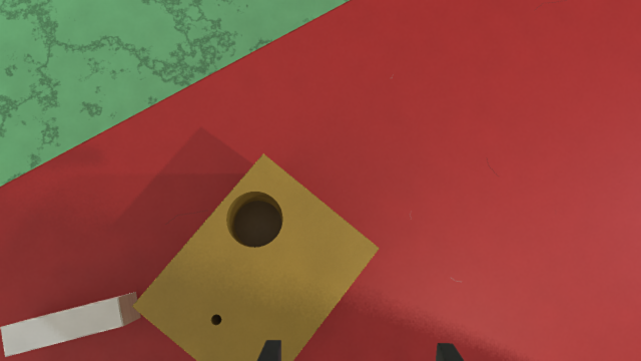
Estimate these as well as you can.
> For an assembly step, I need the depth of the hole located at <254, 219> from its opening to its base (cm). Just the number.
5.2
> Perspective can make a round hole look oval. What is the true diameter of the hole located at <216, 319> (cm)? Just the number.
0.6
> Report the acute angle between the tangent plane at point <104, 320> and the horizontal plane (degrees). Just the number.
0
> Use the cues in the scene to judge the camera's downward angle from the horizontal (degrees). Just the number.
80
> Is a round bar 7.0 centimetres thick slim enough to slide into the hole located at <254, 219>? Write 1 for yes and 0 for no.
0
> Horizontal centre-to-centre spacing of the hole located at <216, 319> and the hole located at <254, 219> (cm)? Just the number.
6.0
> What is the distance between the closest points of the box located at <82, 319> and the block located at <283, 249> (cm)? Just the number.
1.8
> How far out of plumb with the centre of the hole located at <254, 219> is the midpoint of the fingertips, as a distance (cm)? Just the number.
5.8
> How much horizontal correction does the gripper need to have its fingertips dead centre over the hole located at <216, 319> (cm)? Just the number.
5.8
